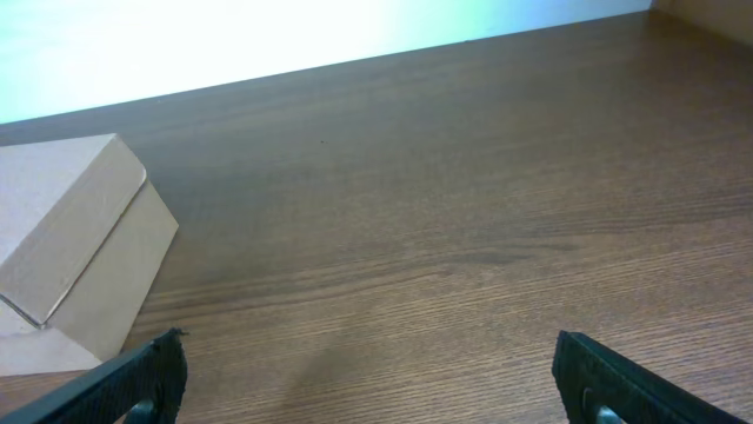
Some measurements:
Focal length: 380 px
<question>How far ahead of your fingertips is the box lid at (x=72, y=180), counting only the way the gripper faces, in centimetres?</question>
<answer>15.0</answer>
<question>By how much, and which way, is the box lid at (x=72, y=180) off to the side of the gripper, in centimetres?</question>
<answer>left by 19.0</answer>
